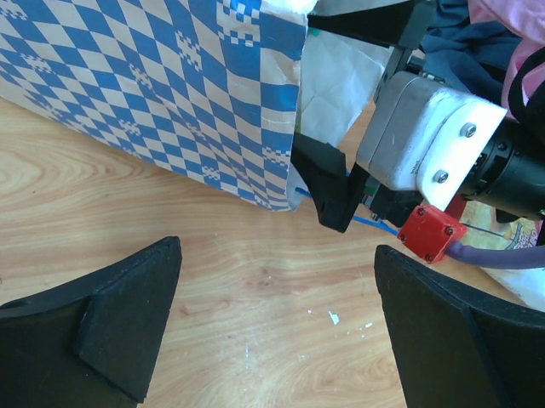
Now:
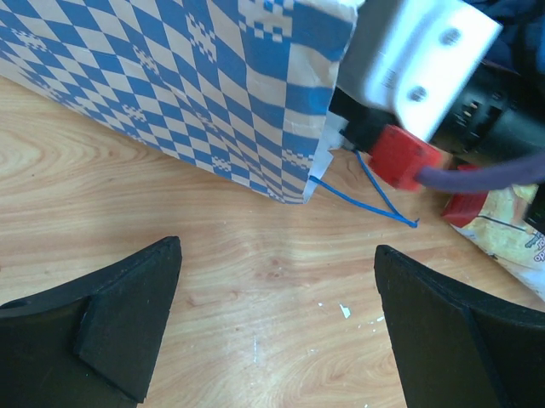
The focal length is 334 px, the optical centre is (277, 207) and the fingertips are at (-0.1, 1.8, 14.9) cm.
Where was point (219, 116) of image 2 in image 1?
[206, 123]
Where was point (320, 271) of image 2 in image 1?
[309, 279]
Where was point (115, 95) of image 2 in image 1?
[112, 111]
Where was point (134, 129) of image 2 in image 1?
[129, 144]
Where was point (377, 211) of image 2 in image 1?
[362, 220]
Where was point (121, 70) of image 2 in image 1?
[118, 87]
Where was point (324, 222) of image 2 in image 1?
[311, 232]
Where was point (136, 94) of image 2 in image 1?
[132, 109]
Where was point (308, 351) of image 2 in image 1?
[299, 357]
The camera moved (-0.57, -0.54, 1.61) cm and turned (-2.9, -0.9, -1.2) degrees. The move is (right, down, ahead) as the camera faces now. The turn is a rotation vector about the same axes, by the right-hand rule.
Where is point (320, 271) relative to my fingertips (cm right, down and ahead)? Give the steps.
Same point in image 1: (309, 279)
Lens distortion: small
Without the rotation = (309, 279) rotated by (2.9, 0.9, 1.2) degrees = (313, 262)
Disparity in y = 262 - 271 = -9 px, too small to triangulate
Depth ≈ 31.1 cm
Right of the camera = (x - centre x) × depth / focal length = (320 - 277) × 31.1 / 334 = 4.0 cm
Down from the camera = (y - centre y) × depth / focal length = (271 - 207) × 31.1 / 334 = 6.0 cm
Offset = (right, down, depth) - fingertips = (4.0, 6.0, 31.1) - (-0.1, 1.8, 14.9) = (4.1, 4.2, 16.2) cm
Between the fingers? no
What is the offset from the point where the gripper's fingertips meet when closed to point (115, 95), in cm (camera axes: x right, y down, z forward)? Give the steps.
Same point in image 1: (112, 111)
Lens distortion: small
Without the rotation = (112, 111) rotated by (2.9, 0.9, 1.2) degrees = (118, 90)
Disparity in y = 90 - 95 = -5 px, too small to triangulate
Depth ≈ 17.1 cm
Right of the camera = (x - centre x) × depth / focal length = (115 - 277) × 17.1 / 334 = -8.3 cm
Down from the camera = (y - centre y) × depth / focal length = (95 - 207) × 17.1 / 334 = -5.7 cm
Offset = (right, down, depth) - fingertips = (-8.3, -5.7, 17.1) - (-0.1, 1.8, 14.9) = (-8.2, -7.5, 2.2) cm
Between the fingers? no
